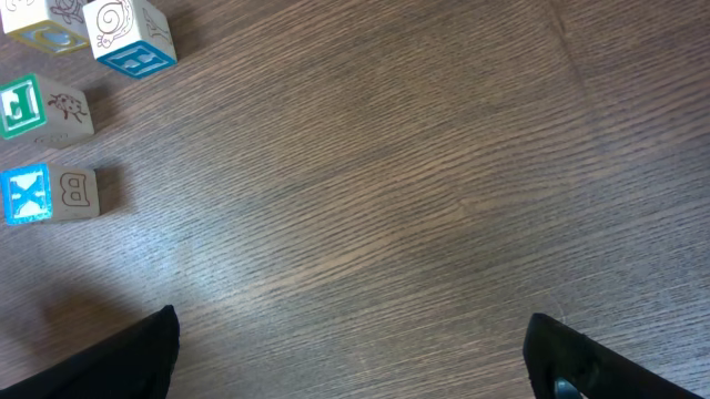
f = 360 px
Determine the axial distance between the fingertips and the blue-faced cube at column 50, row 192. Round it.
Roughly 0.10 m.
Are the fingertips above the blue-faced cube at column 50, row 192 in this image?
No.
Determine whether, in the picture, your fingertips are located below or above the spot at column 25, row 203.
Below.
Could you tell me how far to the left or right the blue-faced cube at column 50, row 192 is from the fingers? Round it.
Left 0.16 m.
